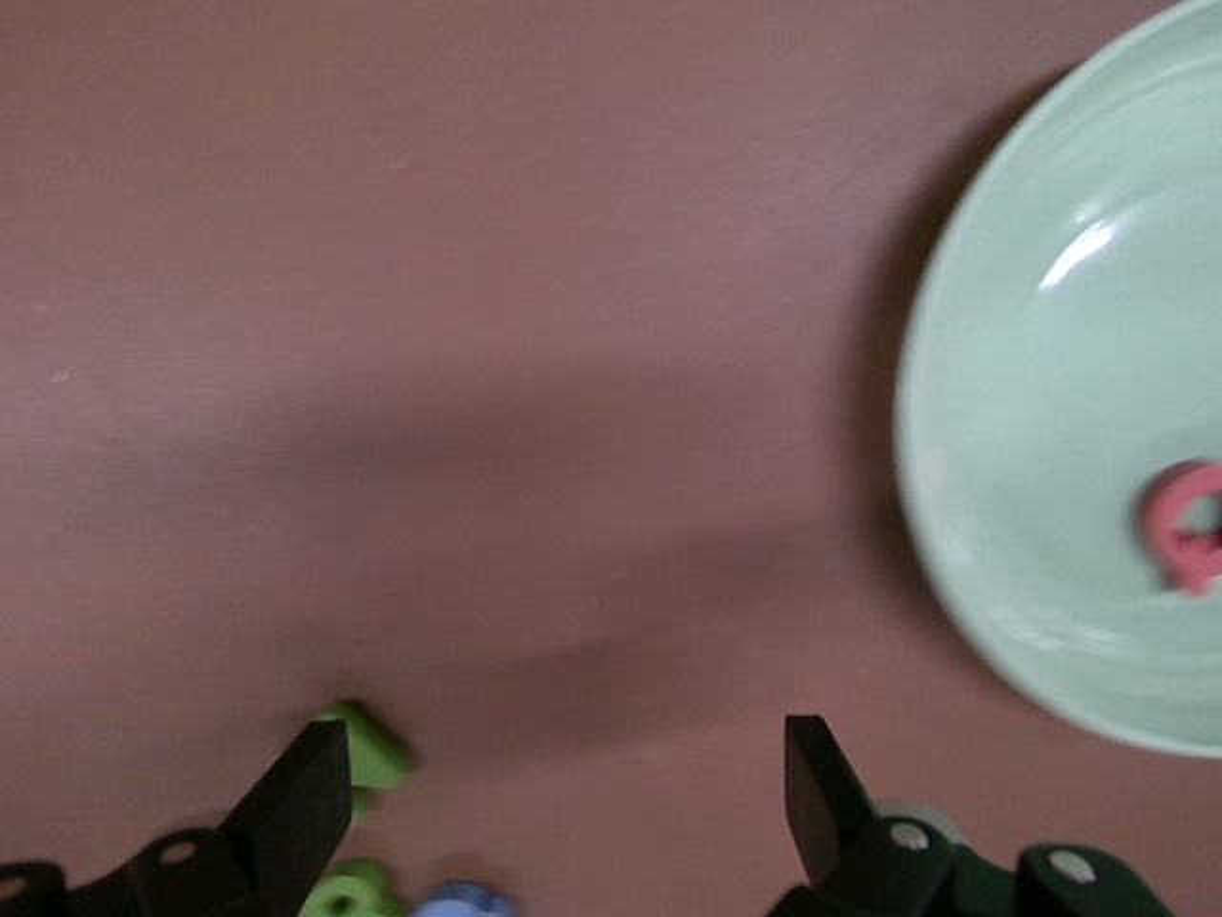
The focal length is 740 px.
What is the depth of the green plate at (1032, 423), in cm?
18.9
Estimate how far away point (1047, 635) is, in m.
0.21
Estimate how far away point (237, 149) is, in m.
0.20
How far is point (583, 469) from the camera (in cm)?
21.8
